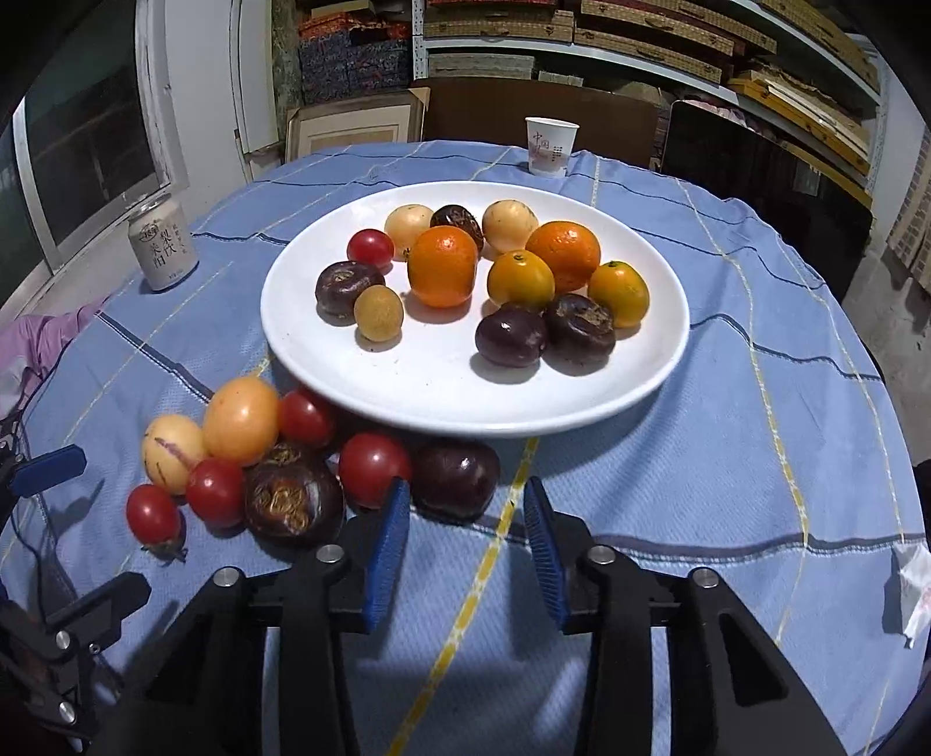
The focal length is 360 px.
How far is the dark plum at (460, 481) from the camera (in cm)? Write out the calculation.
Real span: about 3.2 cm
Opposite edges: (411, 477), (496, 485)
Span in pixels = sqrt((496 - 411)^2 + (485 - 477)^2) = 85 px
Depth = focal length * real span / span in pixels = 360 * 3.2 / 85 = 13.6 cm
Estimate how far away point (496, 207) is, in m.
0.224
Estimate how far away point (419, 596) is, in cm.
11.6
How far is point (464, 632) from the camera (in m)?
0.108
